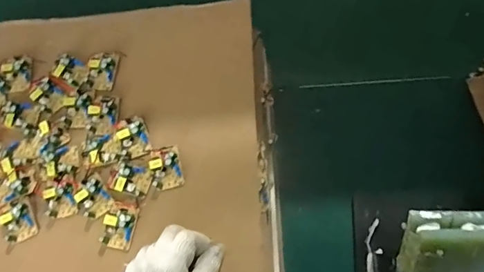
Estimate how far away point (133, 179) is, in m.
0.50
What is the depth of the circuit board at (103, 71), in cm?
54.9
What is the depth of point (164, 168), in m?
0.50
